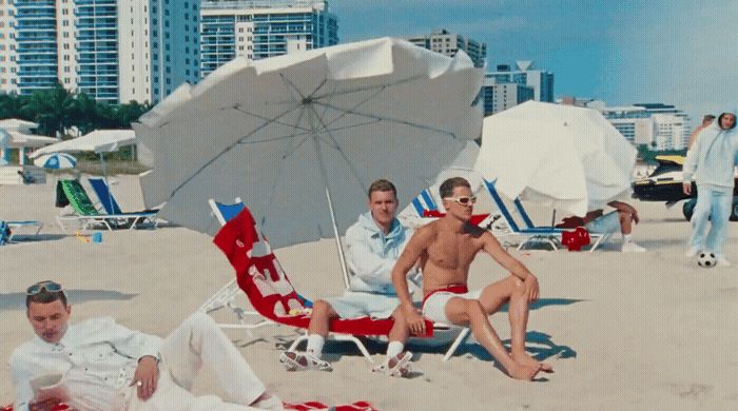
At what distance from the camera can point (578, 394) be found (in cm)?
521

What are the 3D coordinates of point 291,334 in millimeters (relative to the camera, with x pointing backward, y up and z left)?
(-7004, -883, 530)

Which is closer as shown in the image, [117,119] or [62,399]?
[62,399]

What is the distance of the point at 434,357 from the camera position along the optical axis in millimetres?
6098

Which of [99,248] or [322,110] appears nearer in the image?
[322,110]

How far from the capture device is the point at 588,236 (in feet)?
41.3

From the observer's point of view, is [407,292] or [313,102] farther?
[313,102]

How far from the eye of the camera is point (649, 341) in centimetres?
659

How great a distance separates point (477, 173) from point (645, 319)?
588cm

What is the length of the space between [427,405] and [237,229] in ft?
5.96

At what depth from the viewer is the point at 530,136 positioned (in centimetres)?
1339

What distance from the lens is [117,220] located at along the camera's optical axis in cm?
1720

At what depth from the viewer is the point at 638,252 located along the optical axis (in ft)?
40.5

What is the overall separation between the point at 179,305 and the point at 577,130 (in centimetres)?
687

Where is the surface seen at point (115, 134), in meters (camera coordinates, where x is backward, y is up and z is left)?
(-22.89, 1.59, 5.66)

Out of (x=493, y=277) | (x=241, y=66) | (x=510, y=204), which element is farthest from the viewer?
(x=510, y=204)

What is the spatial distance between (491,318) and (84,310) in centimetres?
321

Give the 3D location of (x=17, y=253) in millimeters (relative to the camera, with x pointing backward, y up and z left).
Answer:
(-12844, -601, 4407)

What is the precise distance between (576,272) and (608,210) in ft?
38.4

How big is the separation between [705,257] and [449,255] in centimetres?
552

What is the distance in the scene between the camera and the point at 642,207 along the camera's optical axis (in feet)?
80.0

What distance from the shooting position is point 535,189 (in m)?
13.1

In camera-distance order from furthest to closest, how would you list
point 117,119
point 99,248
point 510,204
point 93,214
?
point 117,119
point 510,204
point 93,214
point 99,248
